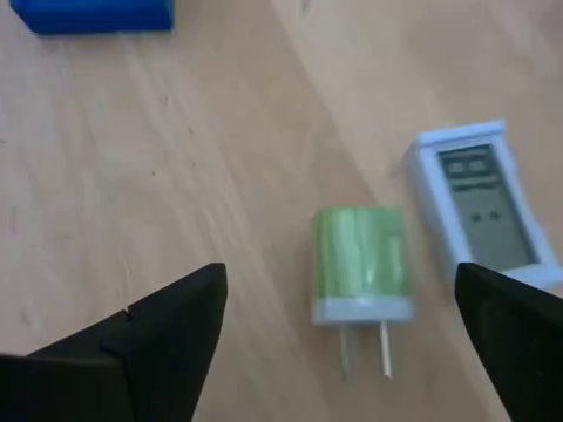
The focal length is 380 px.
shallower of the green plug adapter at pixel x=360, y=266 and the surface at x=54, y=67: The green plug adapter at pixel x=360, y=266
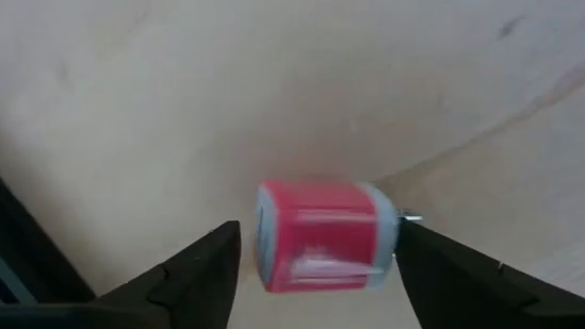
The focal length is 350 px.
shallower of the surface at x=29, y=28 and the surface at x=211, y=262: The surface at x=211, y=262
